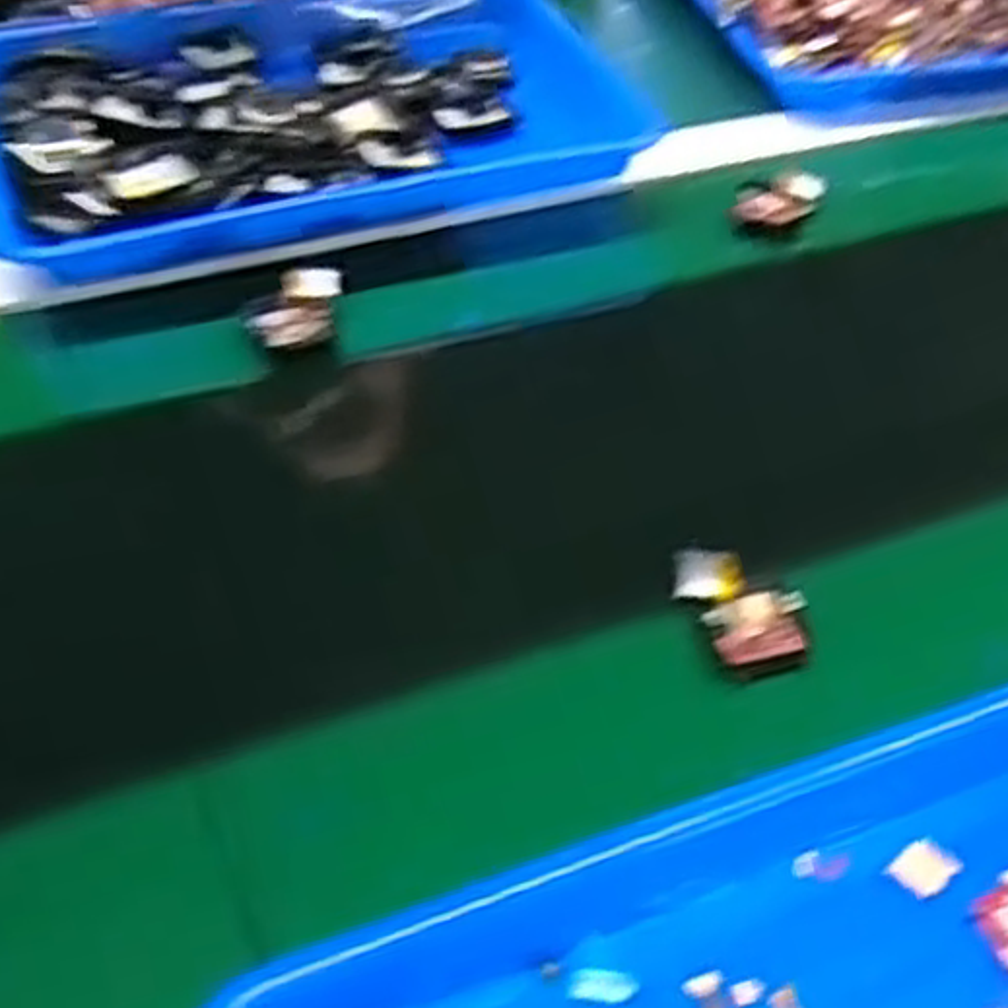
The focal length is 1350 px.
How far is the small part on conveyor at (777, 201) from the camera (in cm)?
73.6
